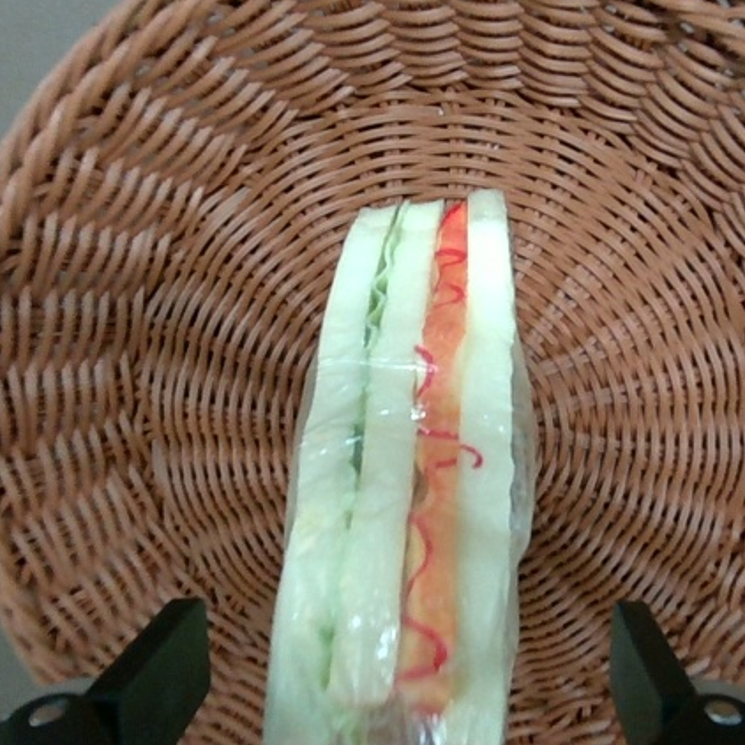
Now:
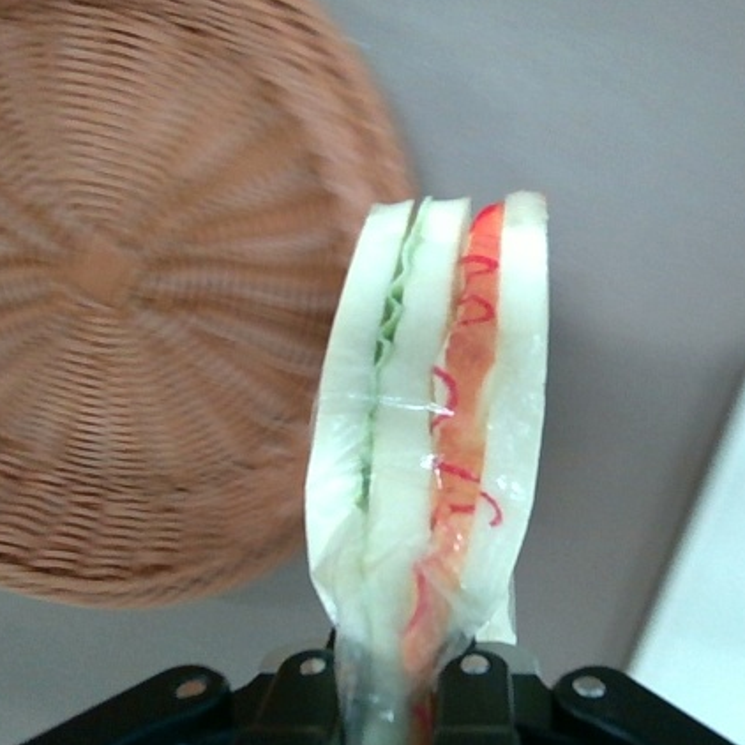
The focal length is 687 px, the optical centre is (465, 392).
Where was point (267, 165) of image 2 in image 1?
[696, 350]
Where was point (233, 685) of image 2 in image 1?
on the gripper
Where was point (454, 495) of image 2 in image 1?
moved
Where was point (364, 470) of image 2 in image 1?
moved
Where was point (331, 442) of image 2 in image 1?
moved
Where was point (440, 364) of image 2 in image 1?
moved
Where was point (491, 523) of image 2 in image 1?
moved
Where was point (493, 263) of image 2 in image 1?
moved
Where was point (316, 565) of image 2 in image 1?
moved
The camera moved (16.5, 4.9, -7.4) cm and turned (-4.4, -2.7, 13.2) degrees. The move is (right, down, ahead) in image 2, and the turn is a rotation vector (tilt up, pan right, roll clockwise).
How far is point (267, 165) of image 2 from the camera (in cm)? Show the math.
In image 1: (696, 350)
Lens distortion: small
With the camera's turn undone = (696, 350) rotated by (4.4, 2.7, -13.2) degrees = (713, 239)
Parallax in x = 713 - 267 = 446 px
Pixels from centre = 713 - 465 = 248 px
Depth = (focal length · move right - pixels from centre · move ahead) / parallax = (687 · 16.5 - 248 · (-7.4)) / 446 = (11335.5 - (-1835.2)) / 446 = 13170.7 / 446 = 29.5 cm
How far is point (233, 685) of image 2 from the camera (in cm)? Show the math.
In image 1: it moves with the camera, so can't triangulate
Depth ≈ 38.0 cm
